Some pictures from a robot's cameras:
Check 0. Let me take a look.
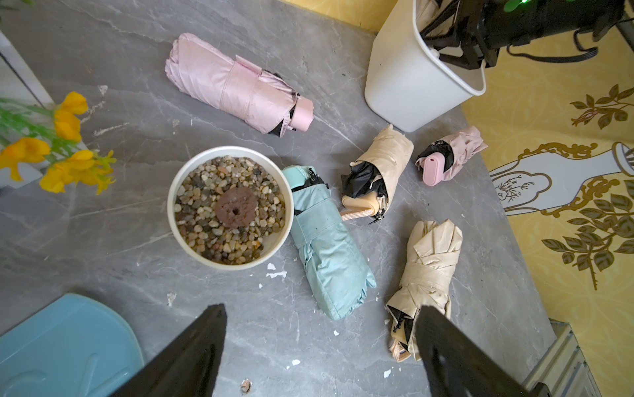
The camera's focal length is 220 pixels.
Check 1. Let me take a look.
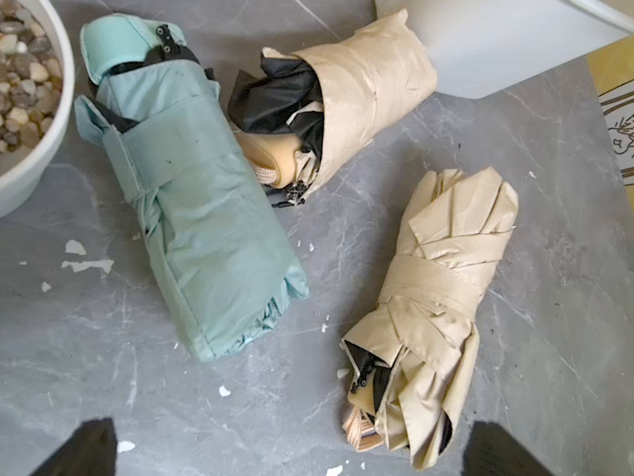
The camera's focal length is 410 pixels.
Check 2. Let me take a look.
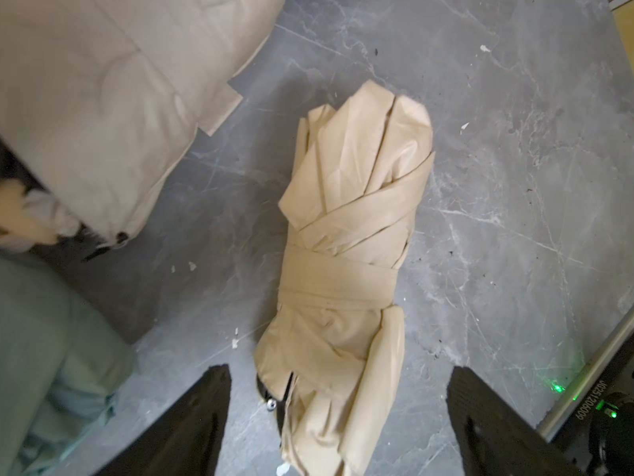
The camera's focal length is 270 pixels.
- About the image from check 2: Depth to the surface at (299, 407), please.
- Roughly 5.0 inches from the viewpoint.
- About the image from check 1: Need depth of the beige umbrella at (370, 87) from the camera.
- That's 9.8 inches.
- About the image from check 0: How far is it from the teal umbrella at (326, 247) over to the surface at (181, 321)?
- 5.9 inches or so.
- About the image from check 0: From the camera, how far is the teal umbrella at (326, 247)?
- Close to 9.4 inches.
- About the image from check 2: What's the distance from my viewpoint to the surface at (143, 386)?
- 6.0 inches.
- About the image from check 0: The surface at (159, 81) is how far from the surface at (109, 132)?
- I get 3.1 inches.
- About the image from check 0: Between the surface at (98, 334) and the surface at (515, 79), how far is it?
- Roughly 33.8 inches in a straight line.
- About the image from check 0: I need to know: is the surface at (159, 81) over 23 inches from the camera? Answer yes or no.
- No.
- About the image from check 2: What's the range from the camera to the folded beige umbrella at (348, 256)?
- Depth: 4.8 inches.
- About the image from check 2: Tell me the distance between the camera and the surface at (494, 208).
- The surface at (494, 208) sits about 8.3 inches away.
